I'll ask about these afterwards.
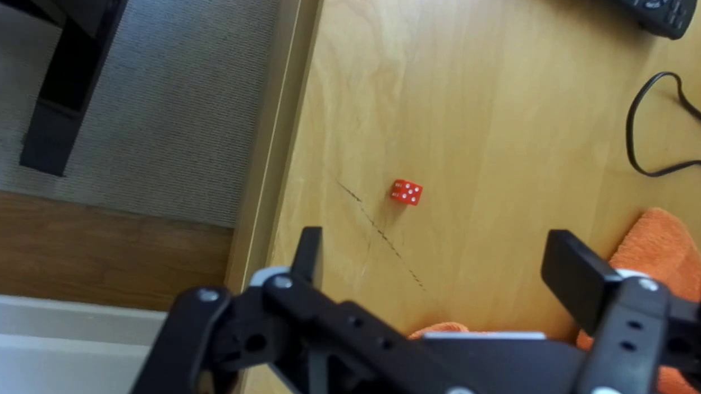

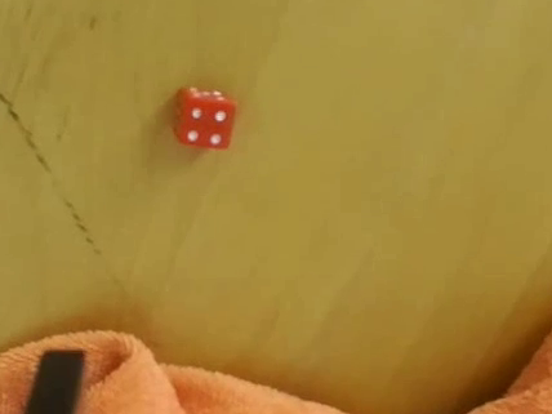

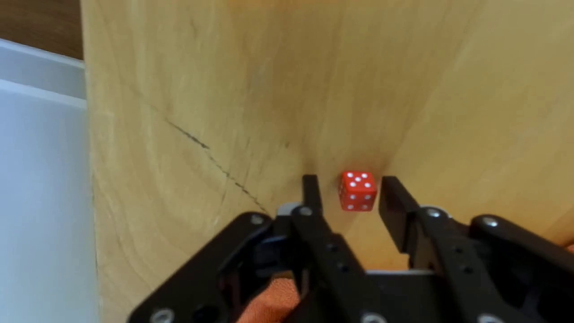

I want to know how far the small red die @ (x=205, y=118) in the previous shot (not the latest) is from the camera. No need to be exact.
292 millimeters.
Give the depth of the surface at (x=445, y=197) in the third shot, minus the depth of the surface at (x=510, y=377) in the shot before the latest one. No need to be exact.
-179 millimeters.
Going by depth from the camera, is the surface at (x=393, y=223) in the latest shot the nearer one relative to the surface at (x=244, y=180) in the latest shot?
Yep.
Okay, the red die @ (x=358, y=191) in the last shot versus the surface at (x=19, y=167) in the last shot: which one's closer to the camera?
The red die @ (x=358, y=191) in the last shot.
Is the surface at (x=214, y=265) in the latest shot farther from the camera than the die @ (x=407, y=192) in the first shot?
Nope.
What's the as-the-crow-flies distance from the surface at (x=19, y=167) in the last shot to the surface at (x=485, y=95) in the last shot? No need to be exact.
747 millimeters.
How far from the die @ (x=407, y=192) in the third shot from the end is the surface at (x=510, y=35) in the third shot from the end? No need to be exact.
151 millimeters.
